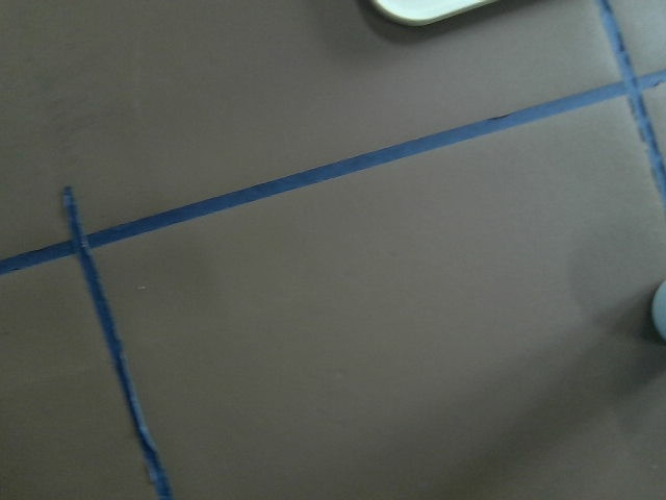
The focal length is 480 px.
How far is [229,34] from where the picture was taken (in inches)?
13.02

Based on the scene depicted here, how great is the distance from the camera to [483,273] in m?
0.335

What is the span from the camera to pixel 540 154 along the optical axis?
1.103 ft

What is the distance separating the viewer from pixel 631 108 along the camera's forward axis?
0.338m

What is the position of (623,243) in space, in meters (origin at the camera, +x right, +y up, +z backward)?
(0.203, 0.007, -0.338)

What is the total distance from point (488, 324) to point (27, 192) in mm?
326

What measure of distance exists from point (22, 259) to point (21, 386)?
85mm

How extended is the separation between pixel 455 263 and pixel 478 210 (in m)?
0.039

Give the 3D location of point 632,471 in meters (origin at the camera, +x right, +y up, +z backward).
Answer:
(0.209, -0.153, -0.336)

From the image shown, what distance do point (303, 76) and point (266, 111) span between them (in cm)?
3.5

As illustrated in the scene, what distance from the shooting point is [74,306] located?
1.066ft

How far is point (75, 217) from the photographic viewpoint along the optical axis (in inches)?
12.81

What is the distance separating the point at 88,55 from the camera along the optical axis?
327 mm

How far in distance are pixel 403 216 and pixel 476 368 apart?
0.381 feet

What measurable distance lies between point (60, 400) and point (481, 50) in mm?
373

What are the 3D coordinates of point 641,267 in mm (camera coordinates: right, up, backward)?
(215, -10, -338)

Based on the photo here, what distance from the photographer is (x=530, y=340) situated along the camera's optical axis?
335 millimetres

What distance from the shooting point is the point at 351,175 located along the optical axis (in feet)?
1.090
